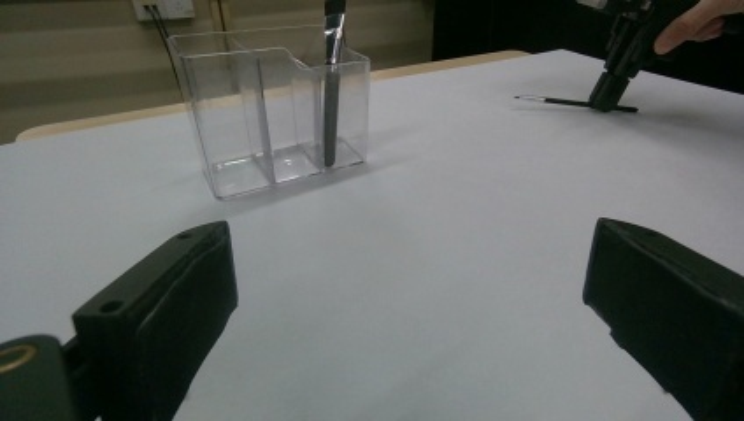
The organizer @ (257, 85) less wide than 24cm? Yep
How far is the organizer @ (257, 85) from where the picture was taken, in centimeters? About 24.1cm
